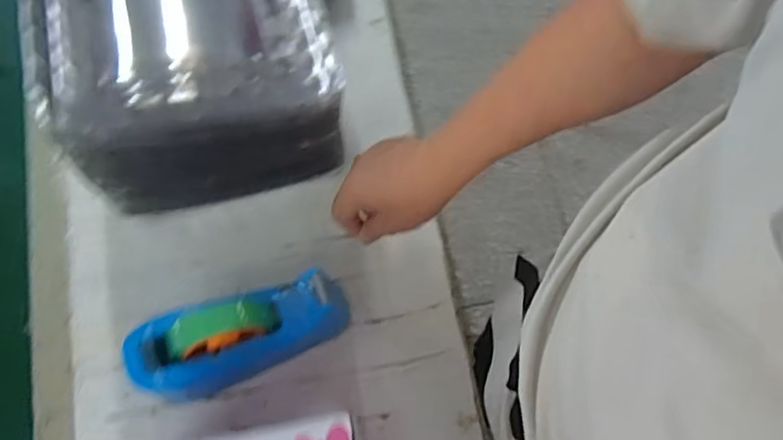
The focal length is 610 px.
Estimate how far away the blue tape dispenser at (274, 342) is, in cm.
58.8
